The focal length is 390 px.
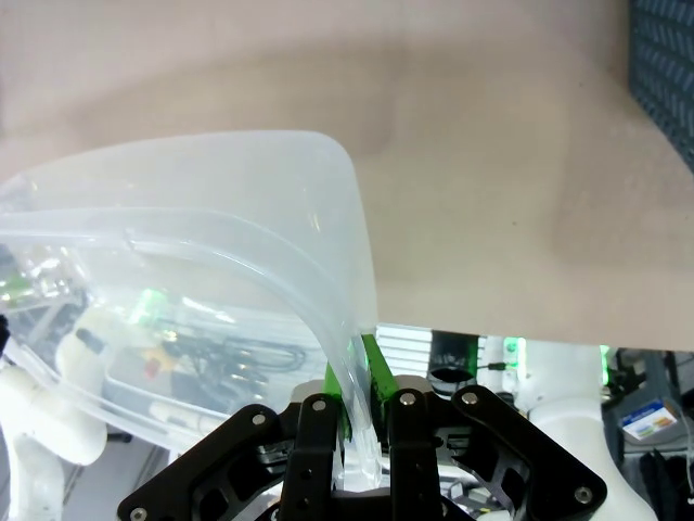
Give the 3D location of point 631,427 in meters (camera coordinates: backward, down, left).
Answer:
(-1.186, 0.634, -1.135)

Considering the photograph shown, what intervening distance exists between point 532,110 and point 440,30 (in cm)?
8.6

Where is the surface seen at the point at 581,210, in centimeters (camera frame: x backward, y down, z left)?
(-28.4, -4.8, -19.4)

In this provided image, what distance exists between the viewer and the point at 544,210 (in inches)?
11.57

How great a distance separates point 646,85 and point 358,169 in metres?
0.235

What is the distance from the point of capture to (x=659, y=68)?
0.165 m

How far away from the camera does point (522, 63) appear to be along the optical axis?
0.733ft

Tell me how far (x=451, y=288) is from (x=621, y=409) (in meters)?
1.447

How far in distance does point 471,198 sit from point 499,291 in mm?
109

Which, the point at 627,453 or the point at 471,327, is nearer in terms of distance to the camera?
the point at 471,327

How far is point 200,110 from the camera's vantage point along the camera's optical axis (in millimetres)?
304

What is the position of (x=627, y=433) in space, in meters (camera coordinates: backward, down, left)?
(-1.217, 0.677, -1.146)

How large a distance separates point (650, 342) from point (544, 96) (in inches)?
12.71

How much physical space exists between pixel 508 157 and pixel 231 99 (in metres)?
0.224

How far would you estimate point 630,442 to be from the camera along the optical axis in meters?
1.759

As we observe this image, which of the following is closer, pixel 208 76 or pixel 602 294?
pixel 208 76

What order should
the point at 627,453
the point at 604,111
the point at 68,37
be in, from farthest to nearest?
1. the point at 627,453
2. the point at 68,37
3. the point at 604,111

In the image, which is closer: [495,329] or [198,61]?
[198,61]

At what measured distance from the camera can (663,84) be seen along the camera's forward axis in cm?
16.7

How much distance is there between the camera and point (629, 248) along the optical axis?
11.50 inches

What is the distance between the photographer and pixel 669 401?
110.6cm

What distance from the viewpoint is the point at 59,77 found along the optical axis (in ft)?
0.985

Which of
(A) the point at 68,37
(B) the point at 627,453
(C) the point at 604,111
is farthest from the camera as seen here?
(B) the point at 627,453
